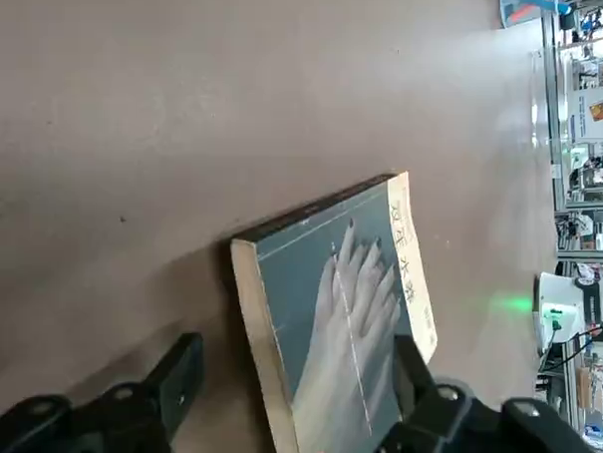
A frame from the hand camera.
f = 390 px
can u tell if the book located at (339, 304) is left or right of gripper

Hmm, right.

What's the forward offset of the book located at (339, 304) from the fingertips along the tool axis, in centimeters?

6.0 centimeters in the pointing direction.

